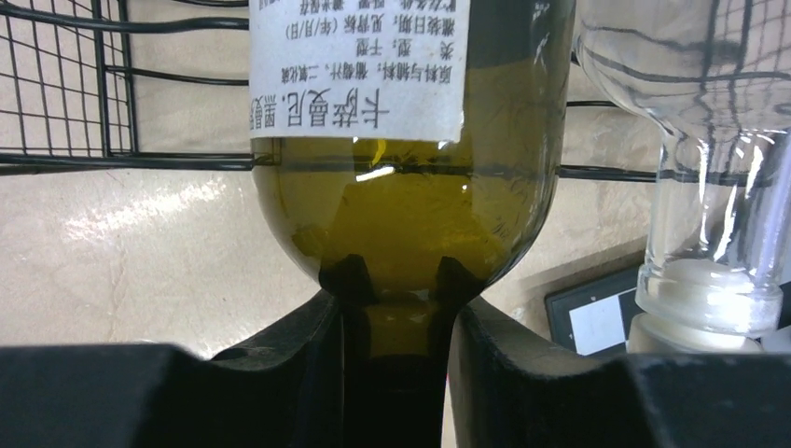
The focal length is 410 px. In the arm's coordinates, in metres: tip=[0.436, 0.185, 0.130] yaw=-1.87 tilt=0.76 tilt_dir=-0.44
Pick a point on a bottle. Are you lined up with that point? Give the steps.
Bottle: pixel (405, 196)
Where the gripper would land if lowered vertically: (397, 301)
Error right in the image: about -0.006 m
Error up in the image: about 0.037 m
Image right, in the arm's axes = (cos(yaw), sin(yaw)) = (cos(-1.87), sin(-1.87)) = (-0.295, -0.956)
Image up, in the arm's axes = (-sin(yaw), cos(yaw)) = (0.956, -0.295)
Move = error right * image right + error up * image up = -0.006 * (-0.295, -0.956) + 0.037 * (0.956, -0.295) = (0.037, -0.005) m
Goal = tip + move = (0.436, 0.185) + (0.037, -0.005) = (0.473, 0.180) m
Distance to move = sqrt(0.037^2 + (-0.005)^2) = 0.037 m
Lined up (within 0.02 m)? 0.037 >= 0.02, so no
